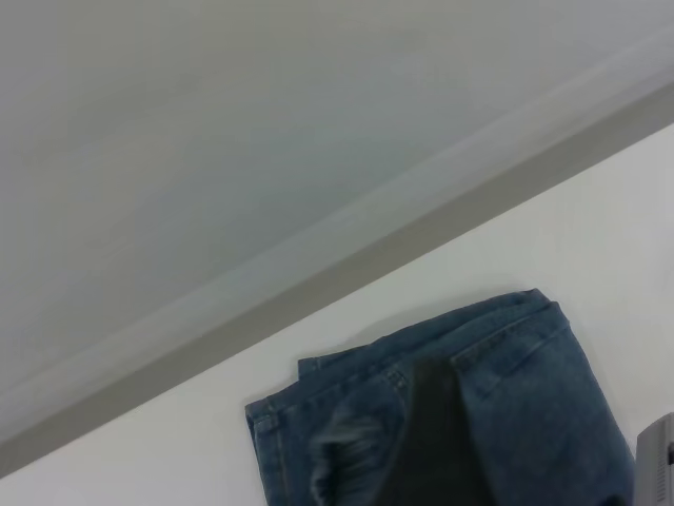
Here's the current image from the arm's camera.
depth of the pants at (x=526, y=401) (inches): 20.3
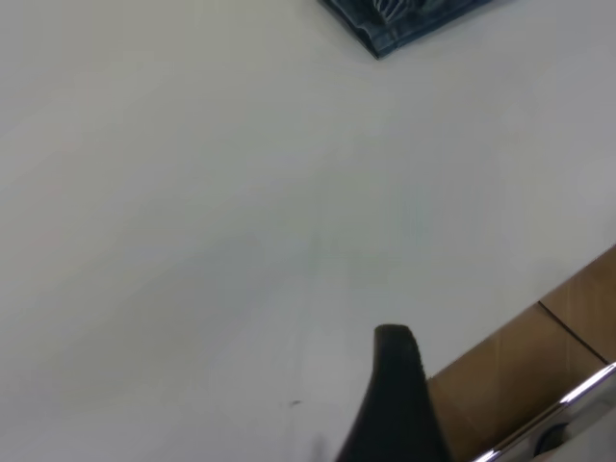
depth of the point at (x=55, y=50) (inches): 18.3
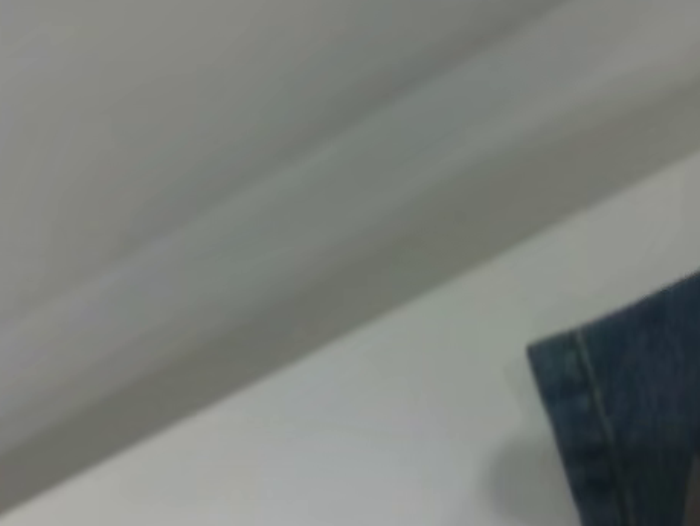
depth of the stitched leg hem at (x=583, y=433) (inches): 11.8
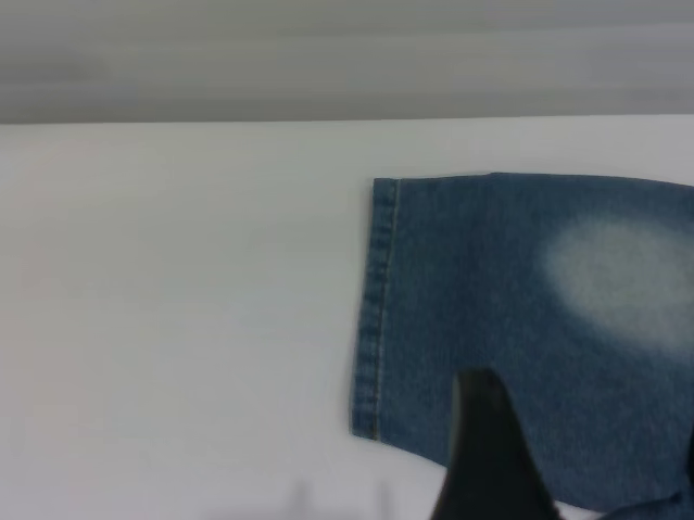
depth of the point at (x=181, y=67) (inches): 20.8
